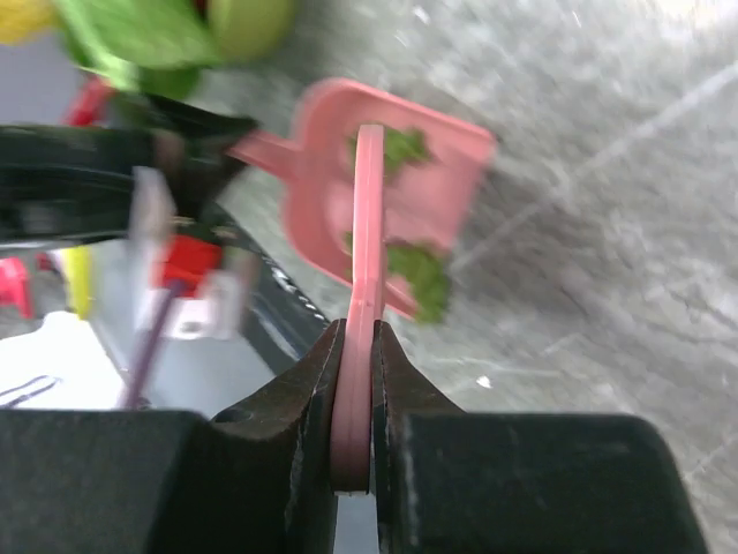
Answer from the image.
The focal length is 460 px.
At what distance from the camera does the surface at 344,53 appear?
33 cm

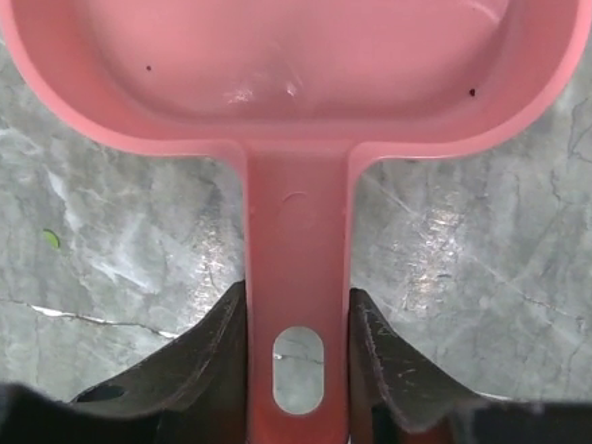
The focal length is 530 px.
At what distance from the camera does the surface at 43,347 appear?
18 cm

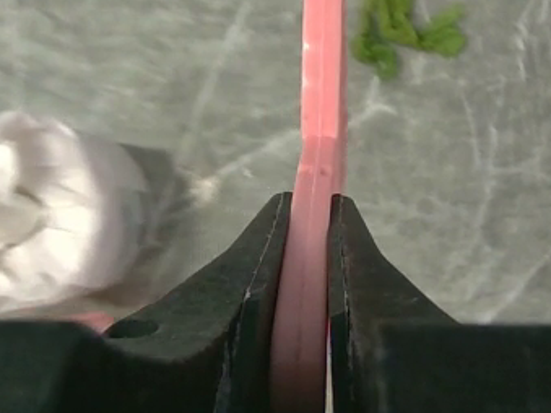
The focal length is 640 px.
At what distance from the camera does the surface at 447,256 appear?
46 cm

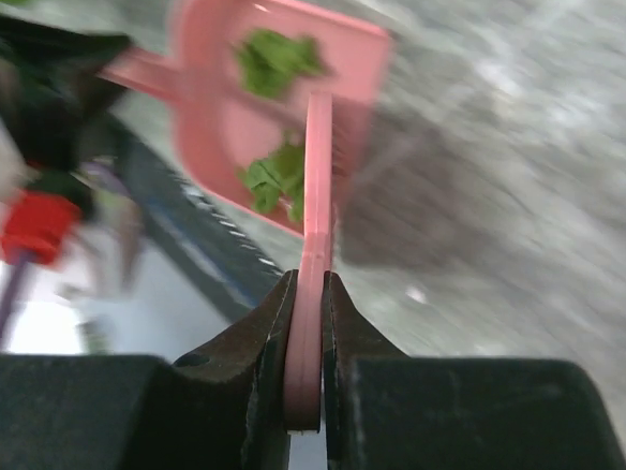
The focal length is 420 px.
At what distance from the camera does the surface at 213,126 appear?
30 cm

